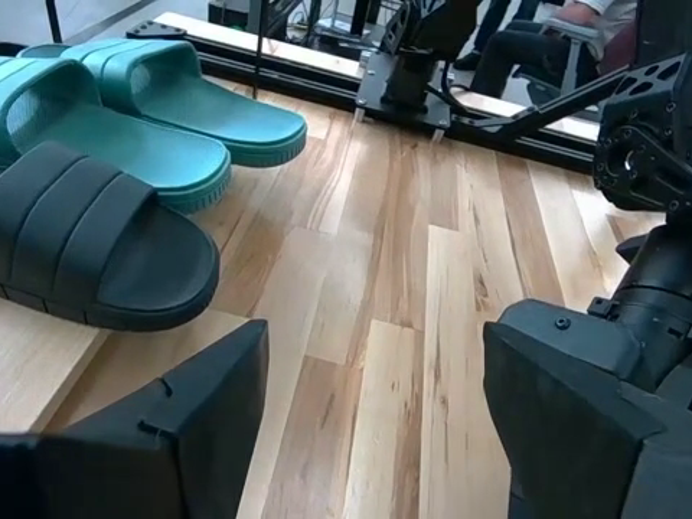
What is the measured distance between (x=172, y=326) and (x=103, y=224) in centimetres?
6.8

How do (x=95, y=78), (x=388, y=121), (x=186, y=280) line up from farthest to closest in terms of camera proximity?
(x=388, y=121), (x=95, y=78), (x=186, y=280)

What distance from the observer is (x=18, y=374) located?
234 millimetres

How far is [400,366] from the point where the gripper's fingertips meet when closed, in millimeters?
244

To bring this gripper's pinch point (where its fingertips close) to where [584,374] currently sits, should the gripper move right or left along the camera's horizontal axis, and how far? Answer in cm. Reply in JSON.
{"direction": "right", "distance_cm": 3.1}

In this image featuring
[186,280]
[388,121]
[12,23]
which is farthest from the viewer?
[12,23]

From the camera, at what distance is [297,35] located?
220.3cm

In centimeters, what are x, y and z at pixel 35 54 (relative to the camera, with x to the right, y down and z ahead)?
(-26.8, -17.7, 39.7)

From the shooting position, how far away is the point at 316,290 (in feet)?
1.252

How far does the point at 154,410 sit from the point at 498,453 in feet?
0.976

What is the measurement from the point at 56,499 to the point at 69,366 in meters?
0.242

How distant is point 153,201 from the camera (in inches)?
11.94

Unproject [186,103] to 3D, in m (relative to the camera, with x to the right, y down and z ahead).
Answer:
(-0.140, -0.137, 0.407)

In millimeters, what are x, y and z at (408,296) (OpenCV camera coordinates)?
(53, 31, 400)

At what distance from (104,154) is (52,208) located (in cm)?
10.0

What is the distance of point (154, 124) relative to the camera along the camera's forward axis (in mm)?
372

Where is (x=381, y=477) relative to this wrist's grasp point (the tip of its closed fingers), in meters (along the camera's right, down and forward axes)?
(0.013, 0.113, 0.172)

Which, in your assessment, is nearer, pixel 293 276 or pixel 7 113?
pixel 7 113

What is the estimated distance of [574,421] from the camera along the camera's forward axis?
0.072 meters

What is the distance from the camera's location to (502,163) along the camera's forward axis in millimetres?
615

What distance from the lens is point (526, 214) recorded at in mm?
537

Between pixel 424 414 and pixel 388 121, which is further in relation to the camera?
pixel 388 121

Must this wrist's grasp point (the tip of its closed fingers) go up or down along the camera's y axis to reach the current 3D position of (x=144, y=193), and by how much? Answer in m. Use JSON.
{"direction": "up", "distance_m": 0.060}

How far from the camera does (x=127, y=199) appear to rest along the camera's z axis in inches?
10.74

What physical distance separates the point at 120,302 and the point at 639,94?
296mm
